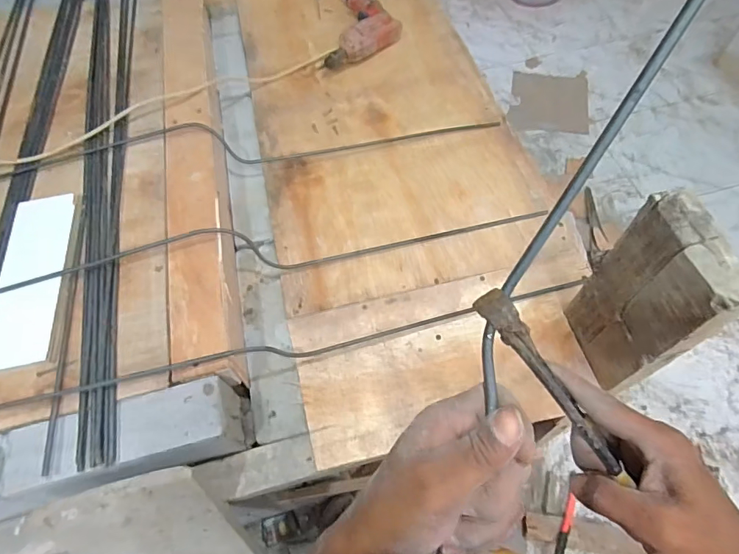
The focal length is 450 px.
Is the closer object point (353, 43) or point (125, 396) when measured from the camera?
point (125, 396)

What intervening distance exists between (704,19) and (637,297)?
2272 millimetres

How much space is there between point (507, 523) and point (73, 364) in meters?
0.563

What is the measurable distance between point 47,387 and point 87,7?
0.867 metres

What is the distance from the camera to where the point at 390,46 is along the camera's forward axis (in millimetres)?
1006

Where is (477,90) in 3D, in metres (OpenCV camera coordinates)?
(0.225, -0.389, 0.925)

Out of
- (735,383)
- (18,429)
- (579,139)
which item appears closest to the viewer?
(18,429)

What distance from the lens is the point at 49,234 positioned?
2.128ft

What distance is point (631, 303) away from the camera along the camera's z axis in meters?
0.525

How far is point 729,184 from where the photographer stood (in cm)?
165.8

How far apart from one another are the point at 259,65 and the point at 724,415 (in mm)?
1591

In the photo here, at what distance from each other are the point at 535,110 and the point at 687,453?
6.403 ft

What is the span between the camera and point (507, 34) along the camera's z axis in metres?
2.237

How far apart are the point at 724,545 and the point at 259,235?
2.257 feet

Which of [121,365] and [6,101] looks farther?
[6,101]

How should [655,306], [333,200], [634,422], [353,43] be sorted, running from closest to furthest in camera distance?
[634,422], [655,306], [333,200], [353,43]

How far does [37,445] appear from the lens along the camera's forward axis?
1.727 ft

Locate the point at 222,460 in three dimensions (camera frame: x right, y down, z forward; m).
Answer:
(-0.200, 0.248, 0.611)

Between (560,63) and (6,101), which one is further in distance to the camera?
(560,63)

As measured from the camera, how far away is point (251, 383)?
2.174ft

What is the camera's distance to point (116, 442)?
1.730 ft

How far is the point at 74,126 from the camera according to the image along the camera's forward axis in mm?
791

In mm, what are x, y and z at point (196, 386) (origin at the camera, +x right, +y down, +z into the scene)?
(-217, 137, 562)
